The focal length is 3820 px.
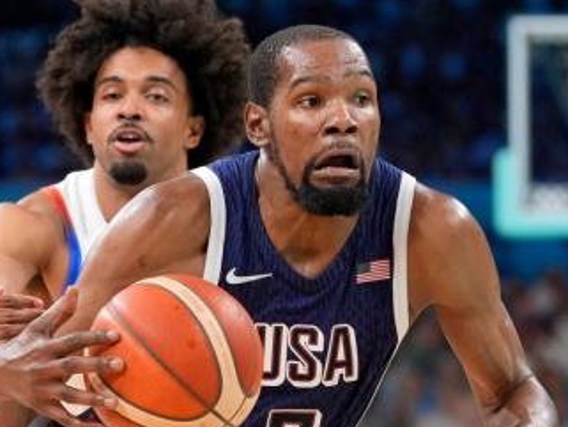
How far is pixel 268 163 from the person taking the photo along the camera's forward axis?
8893mm

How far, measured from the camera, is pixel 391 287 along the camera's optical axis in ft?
29.2

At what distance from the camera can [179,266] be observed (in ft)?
28.6

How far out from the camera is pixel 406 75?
35.0 metres

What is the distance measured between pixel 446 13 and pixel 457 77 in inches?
76.5

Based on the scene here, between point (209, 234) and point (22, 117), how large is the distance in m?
24.4

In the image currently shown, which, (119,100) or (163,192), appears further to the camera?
(119,100)

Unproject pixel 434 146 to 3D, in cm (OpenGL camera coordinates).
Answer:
(128, 57, -3258)

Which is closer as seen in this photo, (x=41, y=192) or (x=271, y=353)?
(x=271, y=353)

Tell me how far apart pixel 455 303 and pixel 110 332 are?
125 cm

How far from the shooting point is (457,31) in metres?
36.4

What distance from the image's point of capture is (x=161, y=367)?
7.97 meters

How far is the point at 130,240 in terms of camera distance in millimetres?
8599

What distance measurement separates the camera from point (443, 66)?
3519cm

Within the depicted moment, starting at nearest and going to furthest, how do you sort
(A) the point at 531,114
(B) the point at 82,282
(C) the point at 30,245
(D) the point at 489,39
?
(B) the point at 82,282 < (C) the point at 30,245 < (A) the point at 531,114 < (D) the point at 489,39

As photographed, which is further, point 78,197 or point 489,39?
point 489,39

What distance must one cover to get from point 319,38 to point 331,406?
0.91 meters

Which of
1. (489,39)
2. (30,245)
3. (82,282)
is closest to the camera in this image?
(82,282)

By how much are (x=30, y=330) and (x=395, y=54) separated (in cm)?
2782

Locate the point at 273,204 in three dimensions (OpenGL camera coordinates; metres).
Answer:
(-0.02, 0.02, -8.81)

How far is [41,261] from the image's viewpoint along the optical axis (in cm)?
1049

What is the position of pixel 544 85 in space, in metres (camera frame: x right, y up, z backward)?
(1.62, 0.79, -23.79)

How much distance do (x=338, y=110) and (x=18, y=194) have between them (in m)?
21.9
